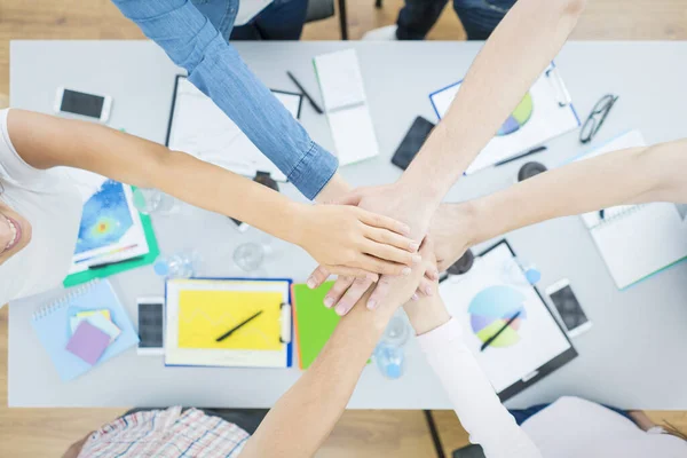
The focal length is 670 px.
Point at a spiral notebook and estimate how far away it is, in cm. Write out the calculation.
Pixel: (61, 329)
Edge pixels: (44, 347), (120, 302)
Size in pixels = √((120 - 44)² + (347 - 302)²) = 88 px
Actual size ≈ 20.2 cm
Depth = focal length · actual size / size in pixels = 670 · 20.2 / 88 = 153.8 cm
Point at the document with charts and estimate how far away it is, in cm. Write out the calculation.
Pixel: (506, 322)
Edge pixels: (475, 258), (538, 380)
Size in pixels = √((538 - 475)² + (380 - 258)²) = 137 px
Actual size ≈ 31.3 cm
Depth = focal length · actual size / size in pixels = 670 · 31.3 / 137 = 153.1 cm
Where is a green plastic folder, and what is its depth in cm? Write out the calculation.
Pixel: (121, 265)
Edge pixels: (64, 286), (156, 238)
Size in pixels = √((156 - 64)² + (286 - 238)²) = 104 px
Actual size ≈ 23.7 cm
Depth = focal length · actual size / size in pixels = 670 · 23.7 / 104 = 152.7 cm
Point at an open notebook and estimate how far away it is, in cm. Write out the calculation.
Pixel: (636, 229)
Edge pixels: (613, 139), (647, 276)
Size in pixels = √((647 - 613)² + (276 - 139)²) = 141 px
Actual size ≈ 32.6 cm
Depth = focal length · actual size / size in pixels = 670 · 32.6 / 141 = 154.9 cm
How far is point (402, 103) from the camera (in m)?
1.57
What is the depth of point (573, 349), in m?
1.52
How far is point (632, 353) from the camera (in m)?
1.52
